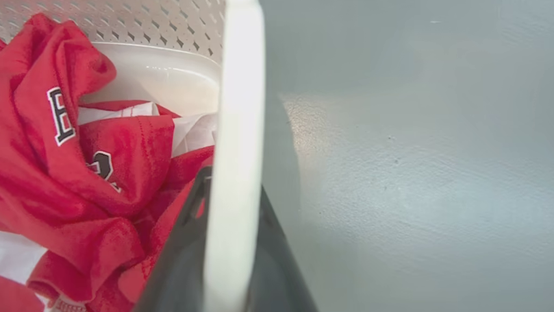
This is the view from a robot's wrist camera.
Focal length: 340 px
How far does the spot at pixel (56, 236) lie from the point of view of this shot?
Roughly 13.1cm
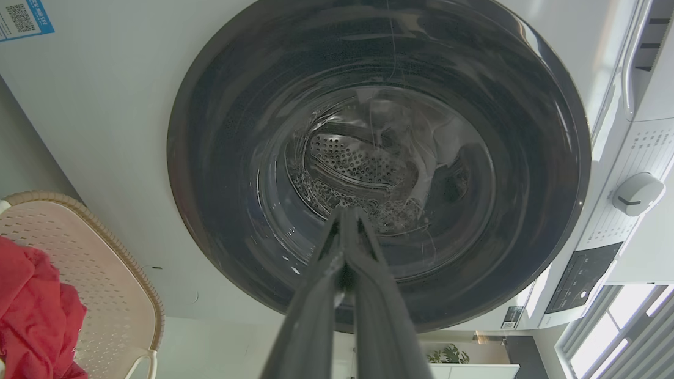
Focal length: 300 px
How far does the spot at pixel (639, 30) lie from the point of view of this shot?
Roughly 27.5cm
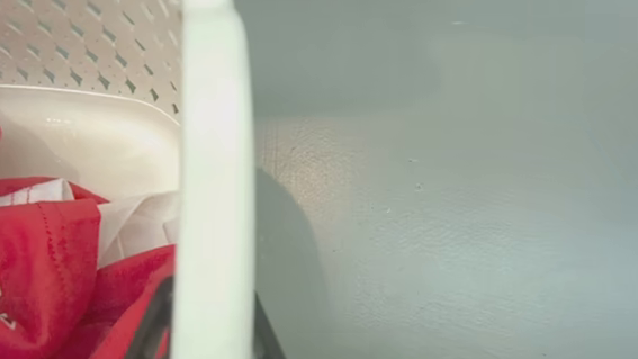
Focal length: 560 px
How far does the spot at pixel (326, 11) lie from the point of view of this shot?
Roughly 27.1cm
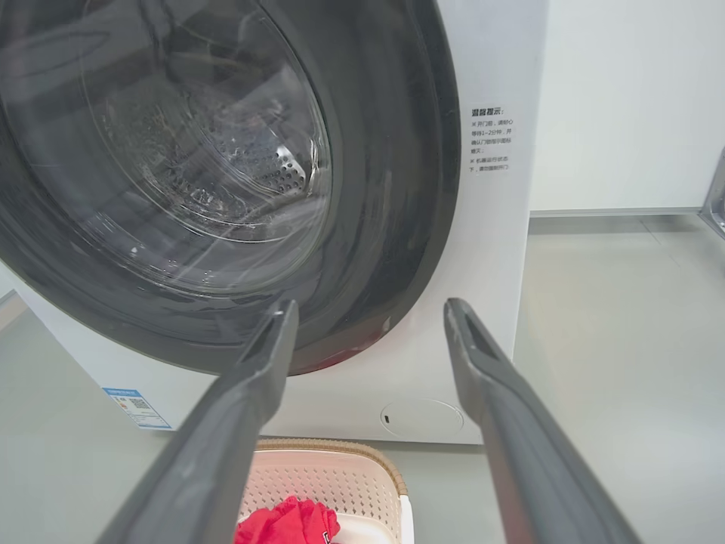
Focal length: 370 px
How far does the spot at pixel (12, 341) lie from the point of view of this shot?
Roughly 104.4cm
